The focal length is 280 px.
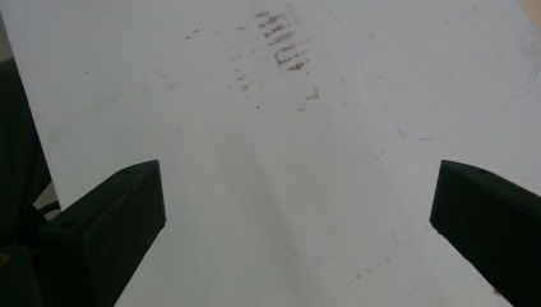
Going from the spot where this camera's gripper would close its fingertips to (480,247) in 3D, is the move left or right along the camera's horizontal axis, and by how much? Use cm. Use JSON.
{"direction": "right", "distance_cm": 4.9}

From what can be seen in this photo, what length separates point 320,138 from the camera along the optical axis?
0.257m

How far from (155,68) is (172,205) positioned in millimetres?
128

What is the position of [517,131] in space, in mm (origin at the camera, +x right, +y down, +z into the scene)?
(247, -22, 274)

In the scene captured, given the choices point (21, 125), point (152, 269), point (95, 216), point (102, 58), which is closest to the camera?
point (95, 216)

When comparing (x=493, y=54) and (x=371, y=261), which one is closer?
(x=371, y=261)

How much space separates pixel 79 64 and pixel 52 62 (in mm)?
24

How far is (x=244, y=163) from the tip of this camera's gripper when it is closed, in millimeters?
139

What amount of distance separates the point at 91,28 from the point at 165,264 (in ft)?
0.752

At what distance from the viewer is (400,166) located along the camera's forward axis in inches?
10.15

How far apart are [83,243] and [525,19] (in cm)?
43.3

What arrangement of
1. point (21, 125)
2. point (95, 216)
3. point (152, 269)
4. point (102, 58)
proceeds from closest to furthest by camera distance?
point (95, 216) → point (152, 269) → point (102, 58) → point (21, 125)

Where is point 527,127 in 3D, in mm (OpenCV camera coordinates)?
(258, -26, 276)

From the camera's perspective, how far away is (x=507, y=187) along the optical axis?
7.2cm

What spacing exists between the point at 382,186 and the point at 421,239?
5.8 centimetres

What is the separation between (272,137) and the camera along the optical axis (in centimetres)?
25.4

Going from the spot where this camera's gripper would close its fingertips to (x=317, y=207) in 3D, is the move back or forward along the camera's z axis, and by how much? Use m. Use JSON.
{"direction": "forward", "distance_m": 0.132}

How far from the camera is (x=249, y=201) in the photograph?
0.241 metres

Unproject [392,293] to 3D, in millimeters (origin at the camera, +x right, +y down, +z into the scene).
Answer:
(104, 119, 235)

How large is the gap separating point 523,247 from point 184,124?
0.775ft

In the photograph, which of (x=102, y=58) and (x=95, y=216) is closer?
(x=95, y=216)

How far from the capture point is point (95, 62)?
25.7cm

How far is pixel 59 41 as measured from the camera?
0.259 metres

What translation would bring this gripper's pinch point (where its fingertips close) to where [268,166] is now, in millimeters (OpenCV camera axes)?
(-10, 6, 136)

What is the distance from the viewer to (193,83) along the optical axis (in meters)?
0.259

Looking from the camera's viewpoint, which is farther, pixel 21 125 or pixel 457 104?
pixel 21 125

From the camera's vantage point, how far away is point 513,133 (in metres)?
0.274
